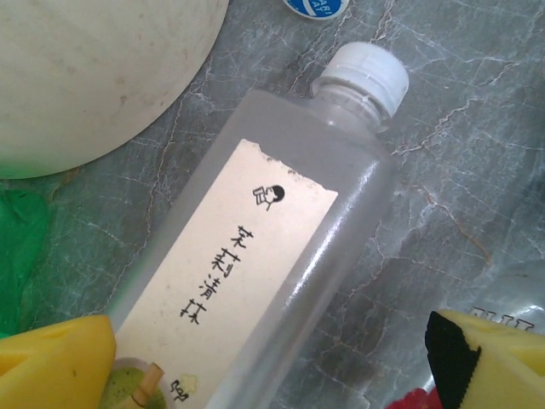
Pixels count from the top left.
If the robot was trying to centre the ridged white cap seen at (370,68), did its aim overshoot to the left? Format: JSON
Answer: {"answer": "yes"}
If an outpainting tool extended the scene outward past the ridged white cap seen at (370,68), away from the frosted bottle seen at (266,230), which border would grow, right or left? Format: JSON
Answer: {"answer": "right"}
